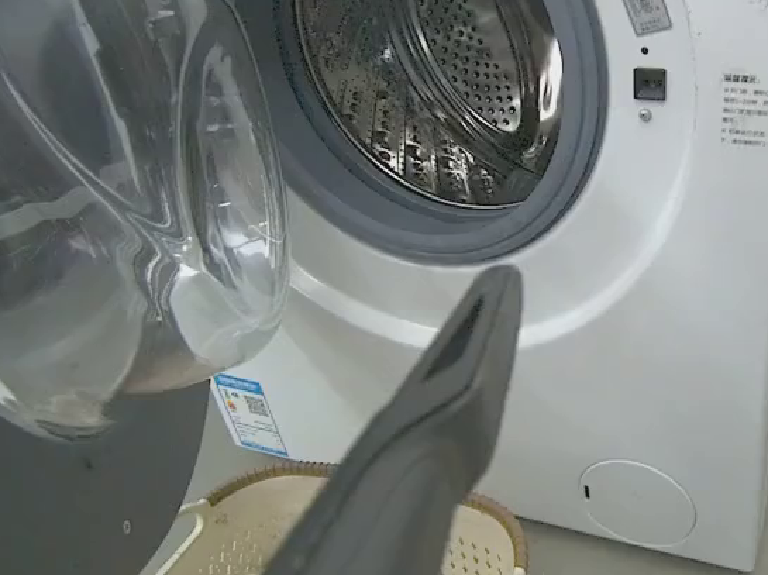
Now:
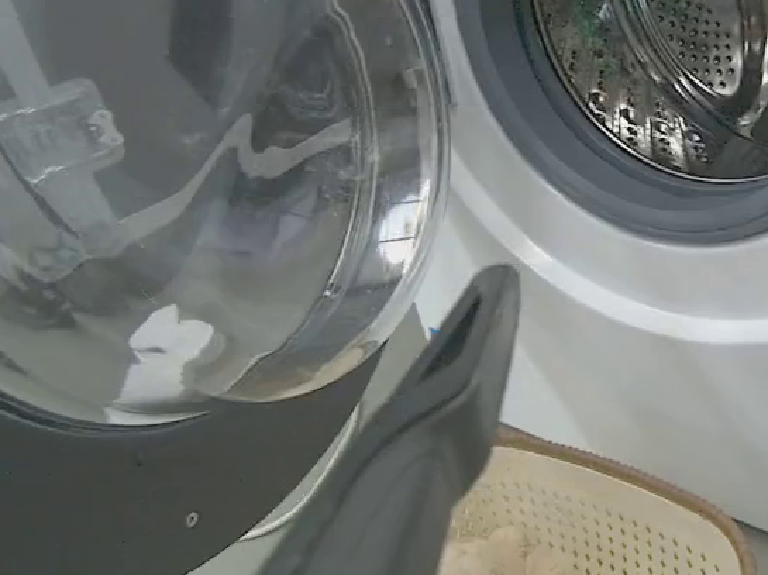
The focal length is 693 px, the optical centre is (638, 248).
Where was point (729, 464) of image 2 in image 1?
[514, 464]
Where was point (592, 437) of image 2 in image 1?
hidden
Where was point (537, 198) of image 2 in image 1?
[313, 229]
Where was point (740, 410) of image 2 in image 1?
[517, 412]
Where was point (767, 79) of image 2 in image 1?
[545, 116]
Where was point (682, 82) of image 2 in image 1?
[468, 120]
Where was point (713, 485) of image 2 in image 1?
[503, 487]
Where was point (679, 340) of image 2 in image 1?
hidden
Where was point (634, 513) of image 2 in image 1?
hidden
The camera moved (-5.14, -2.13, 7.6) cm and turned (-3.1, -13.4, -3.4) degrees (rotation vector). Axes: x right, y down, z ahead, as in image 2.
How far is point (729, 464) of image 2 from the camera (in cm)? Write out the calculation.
In image 1: (514, 464)
Lens distortion: small
Without the rotation = (514, 464) rotated by (3.1, 13.4, 3.4) degrees = (667, 418)
Shift in x = 667 - 729 = -62 px
Pixels from centre = 667 - 638 = 29 px
Depth = (focal length · move right - pixels from centre · move ahead) / shift = (693 · (-5.14) - 29 · 7.6) / (-62) = (-3562.02 - 220.4) / (-62) = -3782.42 / (-62) = 61.0 cm
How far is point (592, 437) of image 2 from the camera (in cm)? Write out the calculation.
In image 1: hidden, so can't triangulate
Depth ≈ 69.4 cm
